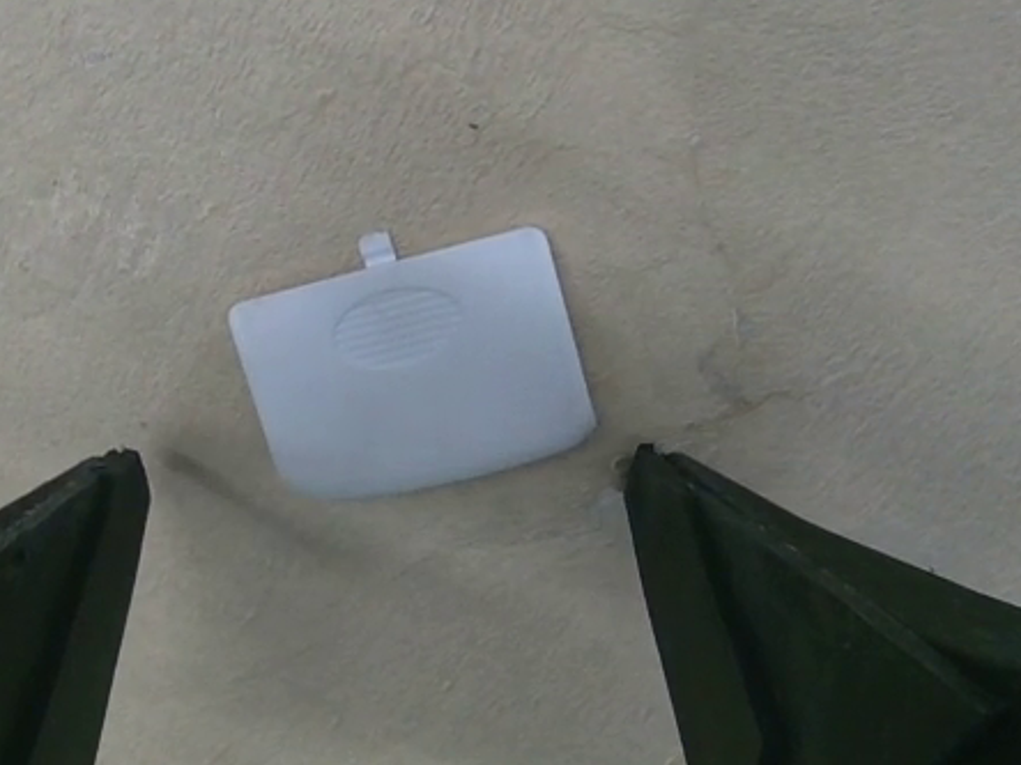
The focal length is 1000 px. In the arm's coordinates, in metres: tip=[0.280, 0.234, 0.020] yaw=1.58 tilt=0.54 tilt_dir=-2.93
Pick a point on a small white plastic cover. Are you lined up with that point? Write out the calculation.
Small white plastic cover: pixel (412, 364)
Spot straight below the gripper: (389, 442)
Error right in the image ≈ 0.004 m
Error up in the image ≈ 0.012 m
Image right, in the arm's axes = (cos(yaw), sin(yaw)) = (cos(1.58), sin(1.58)) = (-0.009, 1.000)
Image up, in the arm's axes = (-sin(yaw), cos(yaw)) = (-1.000, -0.009)
Move = error right × image right + error up × image up = 0.004 × (-0.009, 1.000) + 0.012 × (-1.000, -0.009) = (-0.012, 0.004) m
Target = tip + move = (0.280, 0.234) + (-0.012, 0.004) = (0.268, 0.238) m
Length of the move = √((-0.012)² + 0.004²) = 0.013 m
Lined up (within 0.02 m)? 0.013 < 0.02, so yes
